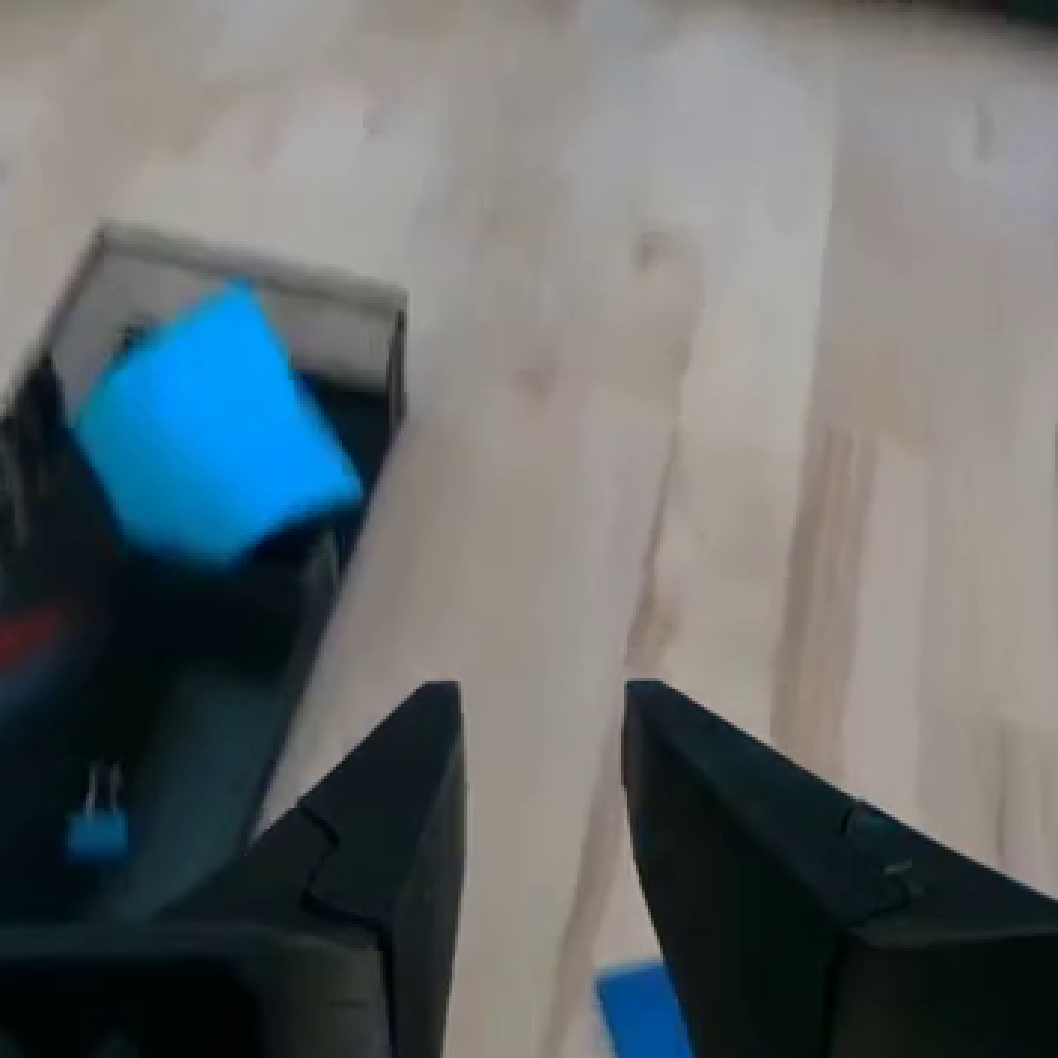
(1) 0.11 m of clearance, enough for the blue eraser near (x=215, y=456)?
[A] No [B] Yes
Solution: [B]
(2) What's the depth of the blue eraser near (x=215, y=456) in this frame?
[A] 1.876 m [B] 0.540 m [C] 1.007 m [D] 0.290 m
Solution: [D]
